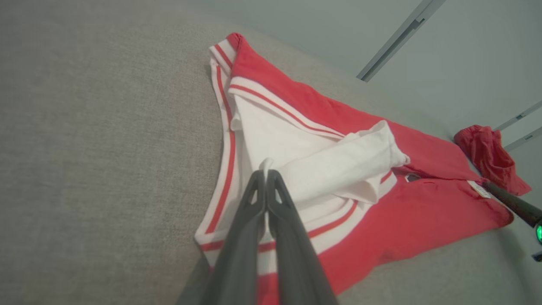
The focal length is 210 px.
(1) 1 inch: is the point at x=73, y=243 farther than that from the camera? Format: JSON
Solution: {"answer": true}
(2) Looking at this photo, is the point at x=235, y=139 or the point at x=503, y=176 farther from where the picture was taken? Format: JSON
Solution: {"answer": "point at x=503, y=176"}
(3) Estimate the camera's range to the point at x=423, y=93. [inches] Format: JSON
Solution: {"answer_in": 34.2}
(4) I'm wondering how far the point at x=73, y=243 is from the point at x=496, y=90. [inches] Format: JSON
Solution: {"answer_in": 50.7}
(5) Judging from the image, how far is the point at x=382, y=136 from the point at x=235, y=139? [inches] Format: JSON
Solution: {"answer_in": 4.2}
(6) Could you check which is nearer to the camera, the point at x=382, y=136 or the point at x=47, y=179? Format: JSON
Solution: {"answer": "point at x=47, y=179"}
